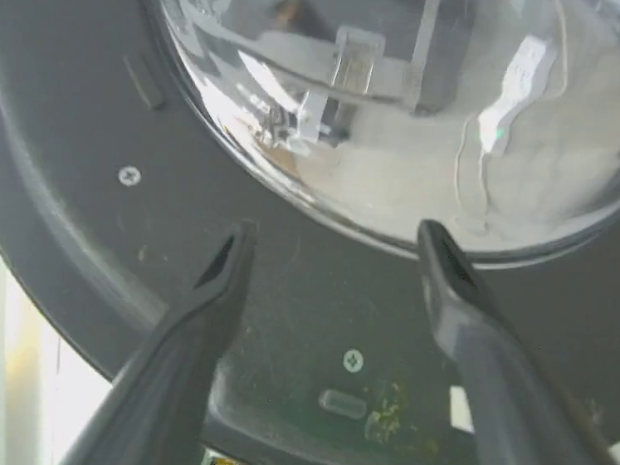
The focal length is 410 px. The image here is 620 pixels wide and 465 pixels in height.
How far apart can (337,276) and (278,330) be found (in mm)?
30

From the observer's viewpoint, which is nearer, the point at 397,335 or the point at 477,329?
the point at 477,329

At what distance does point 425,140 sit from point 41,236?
0.155m

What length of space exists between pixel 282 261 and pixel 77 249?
0.072 meters

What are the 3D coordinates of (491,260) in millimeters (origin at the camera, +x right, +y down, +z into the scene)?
(81, 12, 180)

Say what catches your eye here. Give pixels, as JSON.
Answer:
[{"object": "clear glass bowl", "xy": [428, 79]}]

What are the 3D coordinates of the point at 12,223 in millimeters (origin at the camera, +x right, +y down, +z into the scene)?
(-107, -3, 149)

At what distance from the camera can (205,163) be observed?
0.520 feet

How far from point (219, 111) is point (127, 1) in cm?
6.1

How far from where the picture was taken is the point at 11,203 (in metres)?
0.149

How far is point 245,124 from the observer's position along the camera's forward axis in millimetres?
167

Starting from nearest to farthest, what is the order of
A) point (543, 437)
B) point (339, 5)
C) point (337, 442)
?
point (543, 437) < point (337, 442) < point (339, 5)

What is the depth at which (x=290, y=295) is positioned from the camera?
0.503ft

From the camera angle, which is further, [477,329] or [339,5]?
[339,5]

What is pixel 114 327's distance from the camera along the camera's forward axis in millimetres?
147

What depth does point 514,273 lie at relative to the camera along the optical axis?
0.180m

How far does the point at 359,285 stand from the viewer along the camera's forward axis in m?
0.159

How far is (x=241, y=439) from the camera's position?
13.9 centimetres
